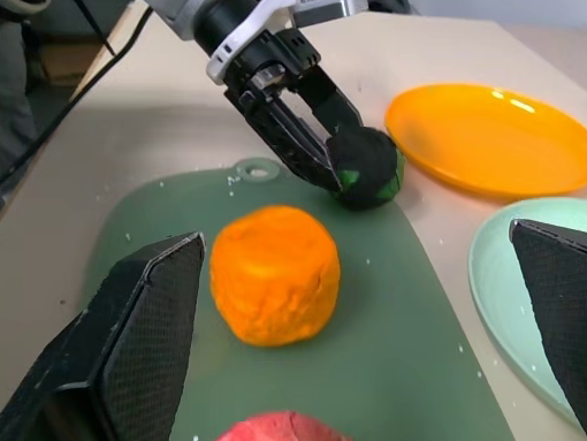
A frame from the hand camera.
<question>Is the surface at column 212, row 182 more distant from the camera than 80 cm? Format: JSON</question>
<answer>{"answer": false}</answer>
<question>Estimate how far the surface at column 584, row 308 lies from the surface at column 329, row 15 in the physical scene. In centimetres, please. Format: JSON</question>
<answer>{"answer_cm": 24.6}</answer>
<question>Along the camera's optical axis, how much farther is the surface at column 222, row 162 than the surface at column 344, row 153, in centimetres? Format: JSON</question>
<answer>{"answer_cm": 7.2}</answer>
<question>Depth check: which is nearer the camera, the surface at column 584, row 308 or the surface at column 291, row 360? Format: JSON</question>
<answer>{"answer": "surface at column 584, row 308"}</answer>
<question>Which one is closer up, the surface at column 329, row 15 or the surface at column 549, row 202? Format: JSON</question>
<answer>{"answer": "surface at column 329, row 15"}</answer>
